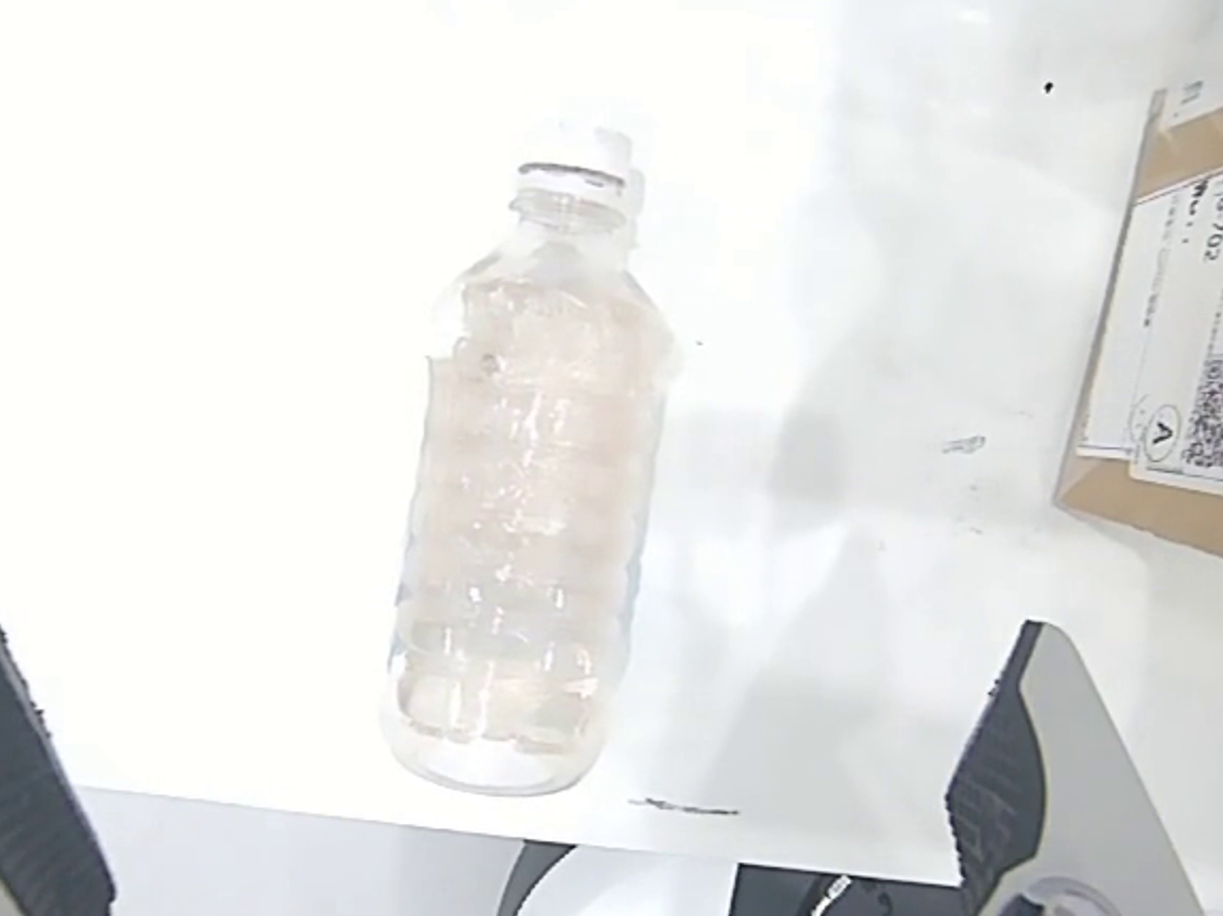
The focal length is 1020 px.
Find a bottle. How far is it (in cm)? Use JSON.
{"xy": [546, 358], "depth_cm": 26.3}
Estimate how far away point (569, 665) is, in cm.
29.8
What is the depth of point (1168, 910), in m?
0.09
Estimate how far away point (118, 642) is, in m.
0.34
